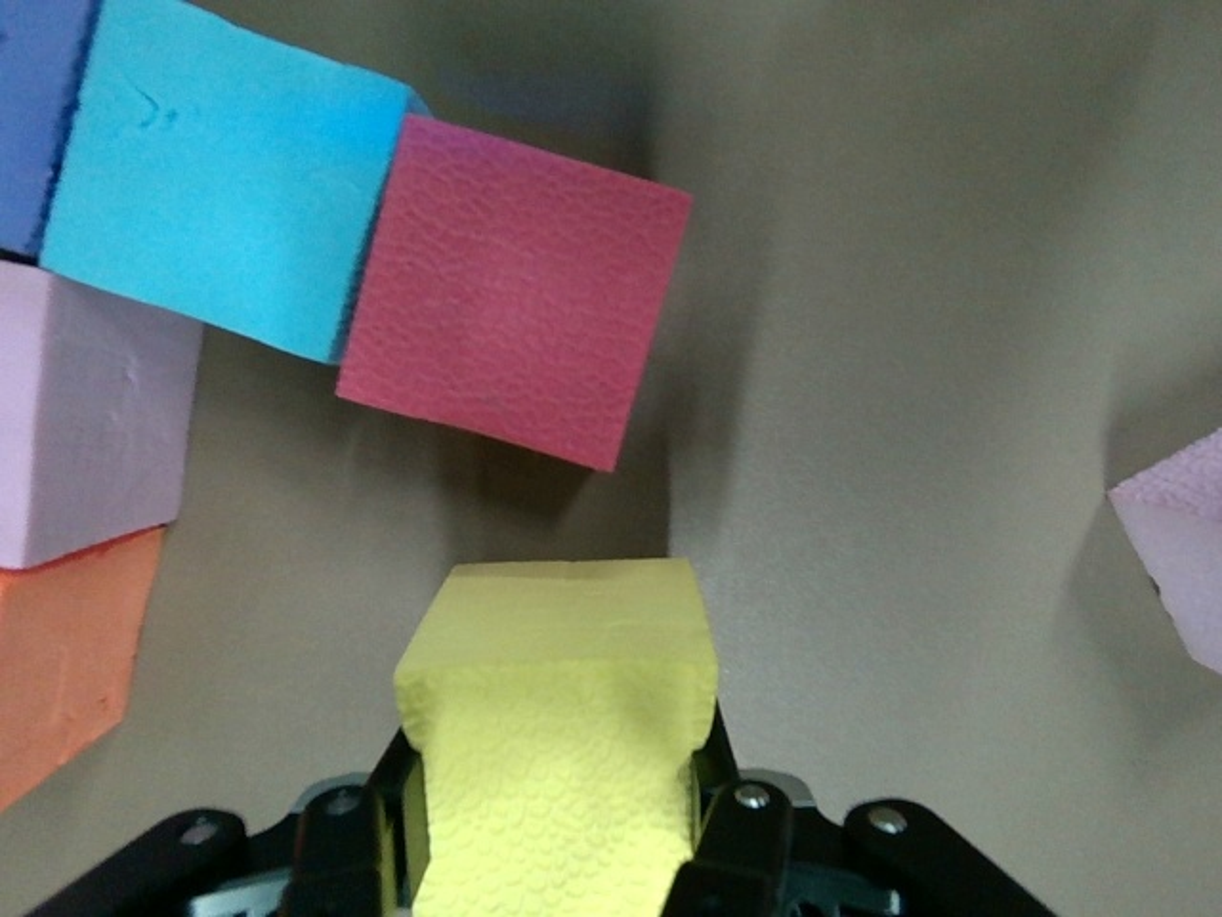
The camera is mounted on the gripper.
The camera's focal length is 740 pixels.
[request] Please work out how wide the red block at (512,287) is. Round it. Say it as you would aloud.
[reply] six centimetres
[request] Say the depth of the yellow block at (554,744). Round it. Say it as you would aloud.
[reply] thirteen centimetres
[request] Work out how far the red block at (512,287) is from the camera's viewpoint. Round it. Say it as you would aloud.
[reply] fifteen centimetres
